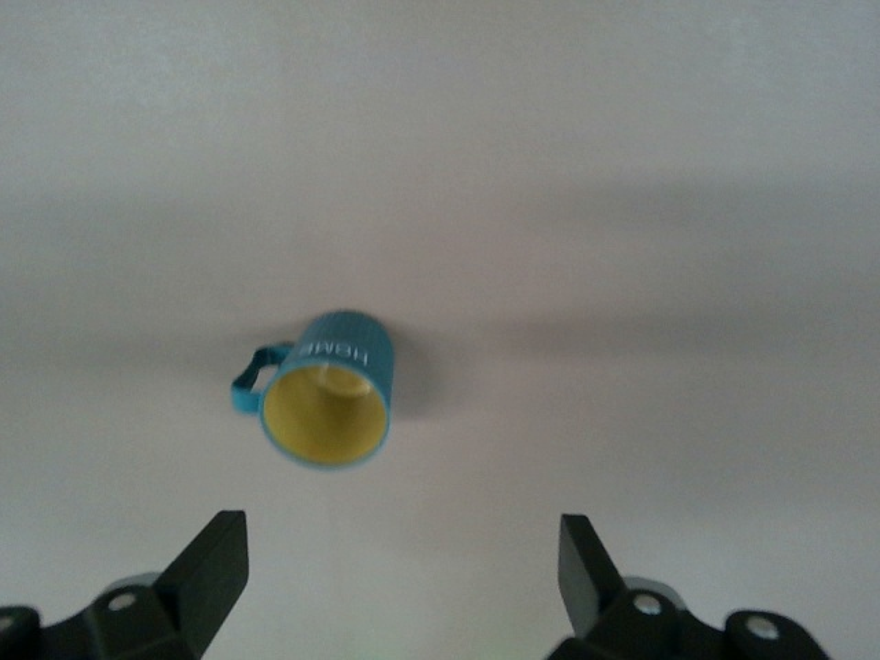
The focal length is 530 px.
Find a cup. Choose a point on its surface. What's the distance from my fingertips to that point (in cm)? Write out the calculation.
Where the fingertips would meet: pixel (408, 525), depth ≈ 16.4 cm
Cup: pixel (322, 409), depth ≈ 41.0 cm
Ahead = object depth − fingertip depth = 41.0 − 16.4 = 24.6 cm
Right of the fingertips ≈ -8.2 cm
Down from the fingertips ≈ 0.0 cm
Distance = √(ahead² + right² + down²) = √(24.6² + (-8.2)² + 0.0²) = 25.9 cm
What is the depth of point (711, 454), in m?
0.46
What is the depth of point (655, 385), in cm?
43.6
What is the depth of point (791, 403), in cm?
44.3
